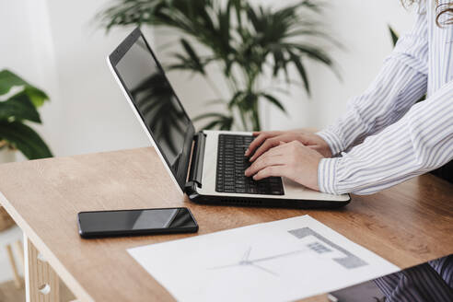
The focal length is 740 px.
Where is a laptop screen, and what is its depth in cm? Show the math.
Pixel: (154, 99)
Edges: (130, 46), (178, 166)
Apparent size = sqrt((178 - 130)**2 + (166 - 46)**2) = 129 px
True size ~ 20.5 cm
Distance from the camera = focal length * true size / apparent size = 740 * 20.5 / 129 = 117.6 cm
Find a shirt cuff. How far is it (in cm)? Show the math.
Pixel: (327, 175)
Edges: (326, 192), (328, 158)
Apparent size = sqrt((328 - 326)**2 + (192 - 158)**2) = 34 px
True size ~ 5.0 cm
Distance from the camera = focal length * true size / apparent size = 740 * 5.0 / 34 = 108.8 cm
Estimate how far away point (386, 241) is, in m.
1.001
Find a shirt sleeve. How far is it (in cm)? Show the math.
Pixel: (385, 91)
Edges: (333, 154), (425, 14)
Apparent size = sqrt((425 - 333)**2 + (154 - 14)**2) = 168 px
True size ~ 29.2 cm
Distance from the camera = focal length * true size / apparent size = 740 * 29.2 / 168 = 128.6 cm
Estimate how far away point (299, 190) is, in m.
1.114
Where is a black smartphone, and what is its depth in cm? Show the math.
Pixel: (136, 222)
Edges: (78, 224), (195, 220)
Apparent size = sqrt((195 - 78)**2 + (224 - 220)**2) = 117 px
True size ~ 16.0 cm
Distance from the camera = focal length * true size / apparent size = 740 * 16.0 / 117 = 101.2 cm
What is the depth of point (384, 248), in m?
0.985
